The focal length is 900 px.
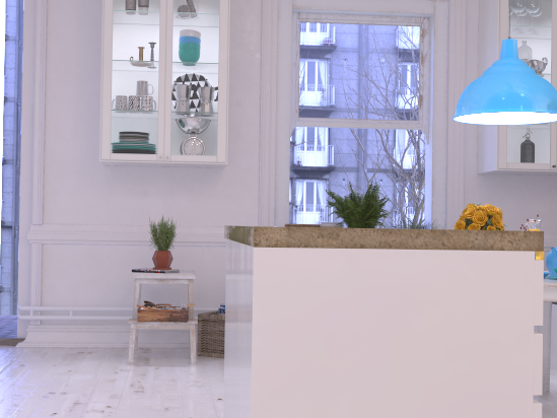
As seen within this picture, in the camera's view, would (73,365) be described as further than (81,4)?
No

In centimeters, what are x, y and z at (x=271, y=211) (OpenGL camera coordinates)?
(-5, -2, -626)

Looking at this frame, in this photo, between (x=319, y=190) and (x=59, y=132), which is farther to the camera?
(x=319, y=190)

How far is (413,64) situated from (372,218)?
1.44 m

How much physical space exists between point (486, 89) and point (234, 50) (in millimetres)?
2281

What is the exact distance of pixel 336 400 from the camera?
1973mm

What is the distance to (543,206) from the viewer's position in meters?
6.48

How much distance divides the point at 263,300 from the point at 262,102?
4.39 meters

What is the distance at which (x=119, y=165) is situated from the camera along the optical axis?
6143 mm

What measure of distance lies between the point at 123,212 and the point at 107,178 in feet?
0.86

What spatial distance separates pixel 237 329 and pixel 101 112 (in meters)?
3.64

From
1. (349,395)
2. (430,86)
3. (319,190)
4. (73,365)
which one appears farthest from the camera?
(319,190)

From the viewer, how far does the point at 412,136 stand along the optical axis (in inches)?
339

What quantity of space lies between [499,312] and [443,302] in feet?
0.43

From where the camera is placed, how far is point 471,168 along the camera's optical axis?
642 cm

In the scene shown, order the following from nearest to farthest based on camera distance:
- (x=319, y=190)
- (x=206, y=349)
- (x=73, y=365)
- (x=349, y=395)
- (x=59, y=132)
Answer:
(x=349, y=395), (x=73, y=365), (x=206, y=349), (x=59, y=132), (x=319, y=190)

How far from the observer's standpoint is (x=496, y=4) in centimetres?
609

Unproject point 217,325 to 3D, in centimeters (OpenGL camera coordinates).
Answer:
(-40, -76, -591)

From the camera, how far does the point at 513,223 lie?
6.46m

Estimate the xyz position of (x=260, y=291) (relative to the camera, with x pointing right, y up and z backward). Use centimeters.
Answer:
(-4, -18, -196)

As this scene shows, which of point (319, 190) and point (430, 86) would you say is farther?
point (319, 190)

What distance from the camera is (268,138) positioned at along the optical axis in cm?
626

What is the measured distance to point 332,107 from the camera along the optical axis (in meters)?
6.47
